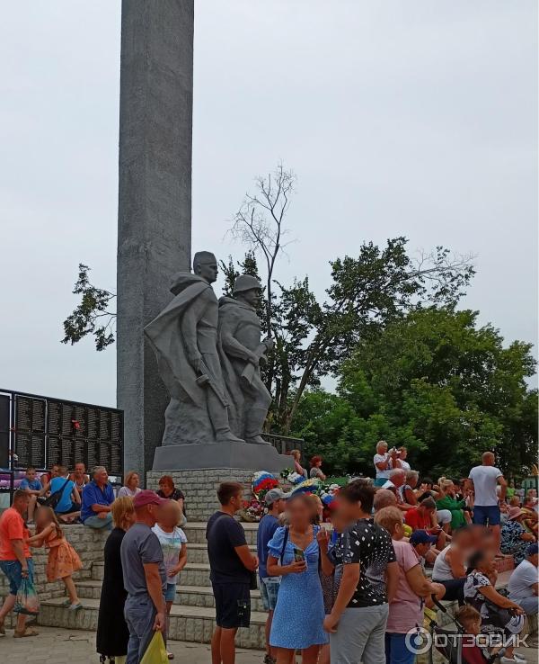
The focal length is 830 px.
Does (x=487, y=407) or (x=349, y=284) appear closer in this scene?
(x=349, y=284)

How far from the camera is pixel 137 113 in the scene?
1642 centimetres

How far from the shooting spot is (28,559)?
370 inches

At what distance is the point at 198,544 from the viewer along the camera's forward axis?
11.3m

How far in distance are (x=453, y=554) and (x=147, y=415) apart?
9.22 meters

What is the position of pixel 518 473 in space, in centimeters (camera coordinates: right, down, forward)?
(1073, 609, 3591)

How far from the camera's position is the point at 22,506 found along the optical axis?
9.35 meters

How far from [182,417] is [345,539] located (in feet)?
32.1

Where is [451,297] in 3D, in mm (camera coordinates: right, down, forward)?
(6170, -1173, 28297)

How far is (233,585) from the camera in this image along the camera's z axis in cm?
659

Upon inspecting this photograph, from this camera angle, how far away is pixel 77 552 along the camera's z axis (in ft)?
35.4

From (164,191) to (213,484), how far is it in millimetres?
6148

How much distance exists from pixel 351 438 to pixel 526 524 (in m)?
16.4

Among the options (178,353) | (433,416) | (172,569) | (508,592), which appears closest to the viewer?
(172,569)

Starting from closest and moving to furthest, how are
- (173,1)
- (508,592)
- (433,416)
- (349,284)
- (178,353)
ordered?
1. (508,592)
2. (178,353)
3. (173,1)
4. (349,284)
5. (433,416)

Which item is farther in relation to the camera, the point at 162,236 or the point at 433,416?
the point at 433,416

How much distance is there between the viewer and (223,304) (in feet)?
50.0

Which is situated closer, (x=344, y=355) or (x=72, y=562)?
(x=72, y=562)

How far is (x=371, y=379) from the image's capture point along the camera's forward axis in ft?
112

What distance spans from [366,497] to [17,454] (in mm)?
8712

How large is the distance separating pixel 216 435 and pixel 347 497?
9266 millimetres

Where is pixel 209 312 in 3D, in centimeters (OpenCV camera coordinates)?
(-105, -34, 1465)

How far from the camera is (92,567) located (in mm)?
10945
